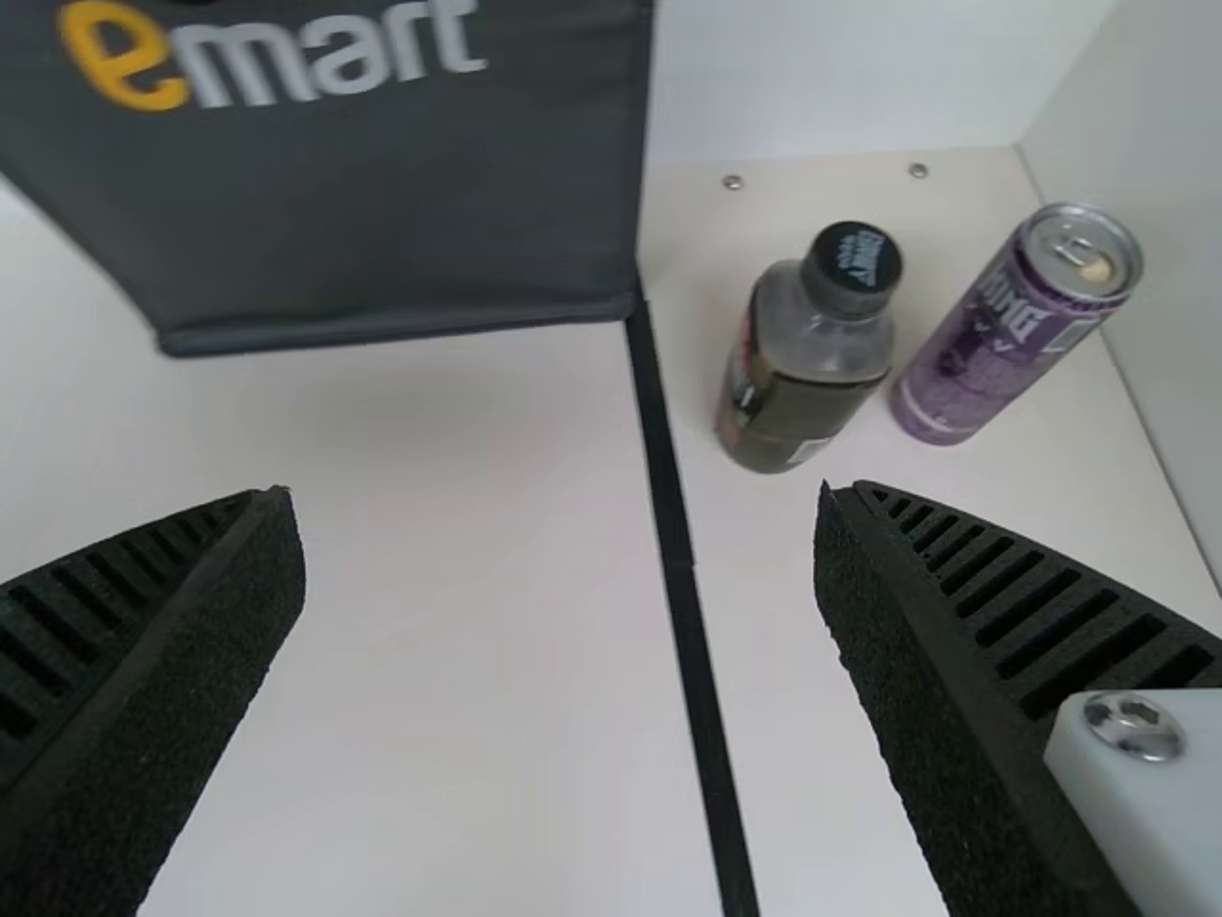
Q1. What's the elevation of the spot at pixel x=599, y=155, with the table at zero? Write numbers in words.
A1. Thirteen centimetres.

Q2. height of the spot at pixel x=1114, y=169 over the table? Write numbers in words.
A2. Six centimetres.

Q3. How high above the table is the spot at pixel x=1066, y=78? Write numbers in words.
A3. Six centimetres.

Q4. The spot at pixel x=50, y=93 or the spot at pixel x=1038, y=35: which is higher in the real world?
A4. The spot at pixel x=50, y=93.

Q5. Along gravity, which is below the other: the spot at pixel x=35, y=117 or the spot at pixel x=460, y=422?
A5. The spot at pixel x=460, y=422.

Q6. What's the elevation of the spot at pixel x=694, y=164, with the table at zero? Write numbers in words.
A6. Zero centimetres.

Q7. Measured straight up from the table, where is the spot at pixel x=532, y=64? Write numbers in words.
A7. Nineteen centimetres.

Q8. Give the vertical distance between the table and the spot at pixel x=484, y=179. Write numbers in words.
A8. Twelve centimetres.

